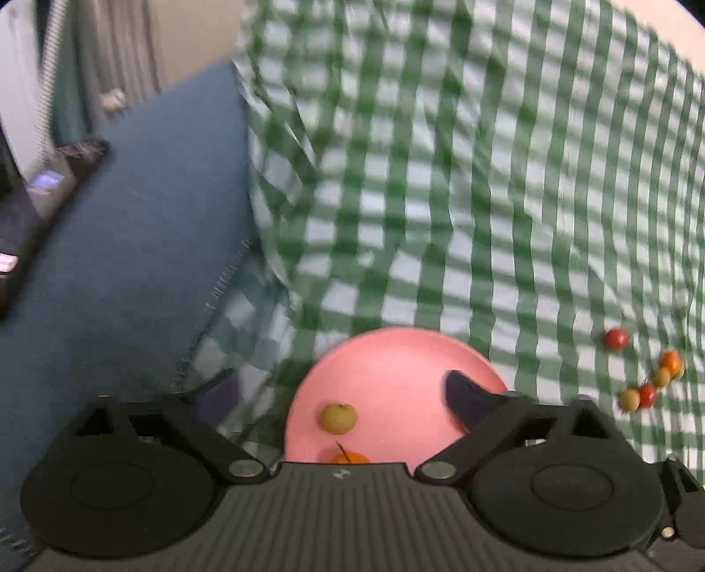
### Figure out whether pixel column 136, row 75 or pixel column 599, row 140 is nearer the camera.
Pixel column 599, row 140

### Figure out whether pixel column 241, row 462 or pixel column 384, row 109 is nearer the camera.
Pixel column 241, row 462

### Figure out whether pixel column 516, row 176 or pixel column 335, row 45 is nearer the camera.
Pixel column 335, row 45

### Find the distance between pixel column 610, row 259 and pixel column 335, row 45. Use centimetres.
51.6 cm

### Please compute the straight-line distance between pixel column 516, row 176 and pixel column 599, row 140. Use centimetres.
19.0 cm

### how far away is pixel column 610, row 259 from the camera in this shot
Use centimetres.
38.3 cm

